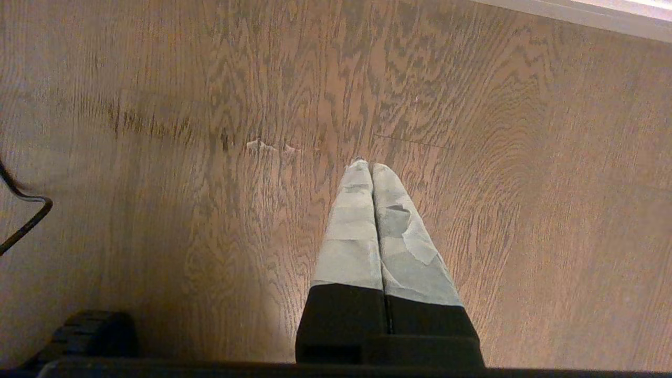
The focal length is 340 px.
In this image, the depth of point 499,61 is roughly 0.542 metres.
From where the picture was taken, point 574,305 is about 0.622 metres away.
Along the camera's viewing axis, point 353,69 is 0.535 metres out.
